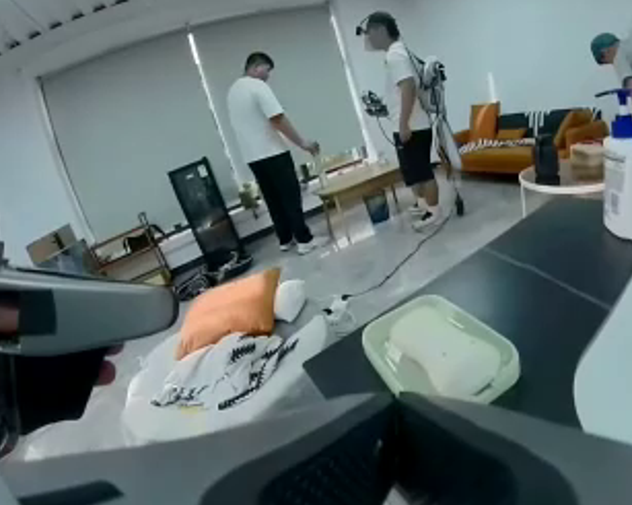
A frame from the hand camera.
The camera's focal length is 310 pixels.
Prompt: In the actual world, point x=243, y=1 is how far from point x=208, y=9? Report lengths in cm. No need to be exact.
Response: 39 cm

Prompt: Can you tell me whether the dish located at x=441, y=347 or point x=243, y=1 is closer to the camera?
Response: The dish located at x=441, y=347 is in front.

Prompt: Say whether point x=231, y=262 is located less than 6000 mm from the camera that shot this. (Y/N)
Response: Y.

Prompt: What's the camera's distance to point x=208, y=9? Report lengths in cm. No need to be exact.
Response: The camera is 285 cm from point x=208, y=9.

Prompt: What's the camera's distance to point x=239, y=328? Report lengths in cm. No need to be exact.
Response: Looks like 131 cm.

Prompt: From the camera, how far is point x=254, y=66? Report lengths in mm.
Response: It's roughly 2278 mm from the lens.

